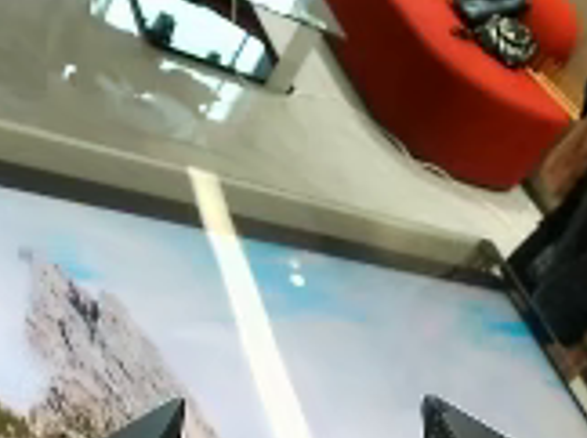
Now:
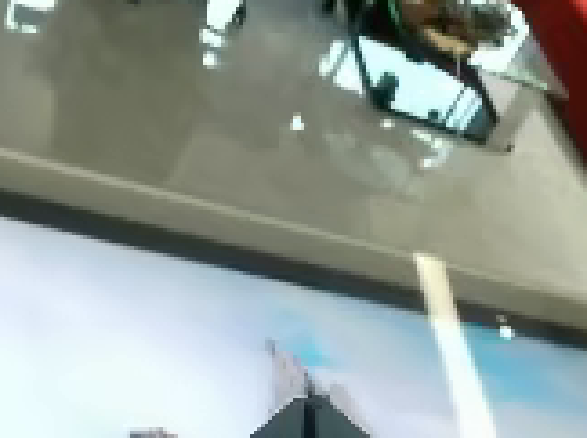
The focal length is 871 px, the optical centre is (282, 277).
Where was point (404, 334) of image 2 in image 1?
[179, 247]
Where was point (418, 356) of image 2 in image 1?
[195, 268]
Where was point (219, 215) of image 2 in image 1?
out of view
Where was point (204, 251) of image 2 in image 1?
out of view
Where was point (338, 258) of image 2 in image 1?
[106, 173]
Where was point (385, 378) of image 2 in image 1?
[160, 290]
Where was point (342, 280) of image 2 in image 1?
[111, 195]
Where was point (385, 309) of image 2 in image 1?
[159, 223]
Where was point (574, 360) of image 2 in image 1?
[352, 269]
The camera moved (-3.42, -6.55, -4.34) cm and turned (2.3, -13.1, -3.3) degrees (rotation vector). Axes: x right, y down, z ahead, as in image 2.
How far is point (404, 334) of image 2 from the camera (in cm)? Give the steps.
In image 1: (179, 247)
Lens distortion: small
Without the rotation = (179, 247) rotated by (-2.3, 13.1, 3.3) degrees = (380, 282)
Parallax in y = 282 - 334 = -52 px
Pixels from centre = 282 - 277 = 5 px
Depth = (focal length · move down - pixels from centre · move ahead) / parallax = (871 · (-6.55) - 5 · (-4.34)) / (-52) = (-5705.05 - (-21.7)) / (-52) = -5683.35 / (-52) = 109.3 cm
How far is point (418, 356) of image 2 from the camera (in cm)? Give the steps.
In image 1: (195, 268)
Lens distortion: small
Without the rotation = (195, 268) rotated by (-2.3, 13.1, 3.3) degrees = (395, 304)
Parallax in y = 304 - 356 = -52 px
Pixels from centre = 304 - 277 = 27 px
Depth = (focal length · move down - pixels from centre · move ahead) / parallax = (871 · (-6.55) - 27 · (-4.34)) / (-52) = (-5705.05 - (-117.18)) / (-52) = -5587.87 / (-52) = 107.5 cm
